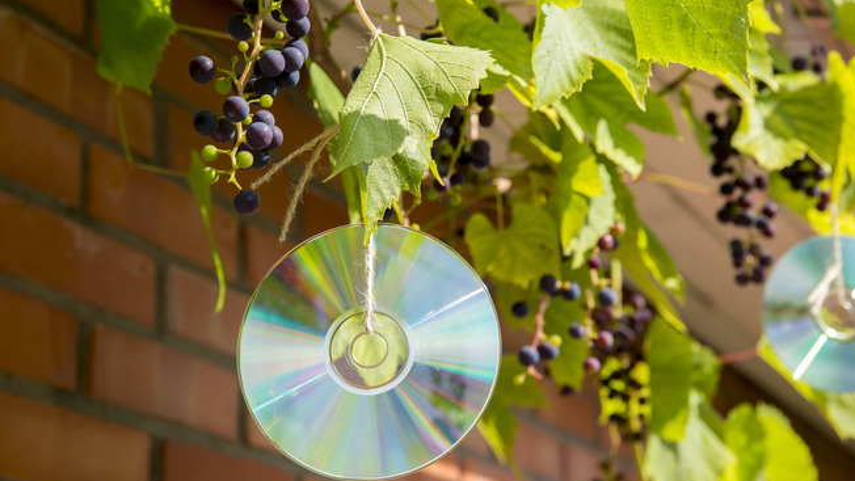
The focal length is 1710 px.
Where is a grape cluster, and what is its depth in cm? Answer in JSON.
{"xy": [741, 201], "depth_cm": 124.6}
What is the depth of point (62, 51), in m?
1.096
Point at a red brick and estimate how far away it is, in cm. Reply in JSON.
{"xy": [163, 383], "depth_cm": 111.3}
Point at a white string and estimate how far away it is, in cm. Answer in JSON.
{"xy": [370, 283], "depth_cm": 75.5}
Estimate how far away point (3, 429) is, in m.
0.961
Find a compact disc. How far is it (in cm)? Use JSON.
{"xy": [377, 368], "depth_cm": 78.0}
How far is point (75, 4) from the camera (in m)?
1.121
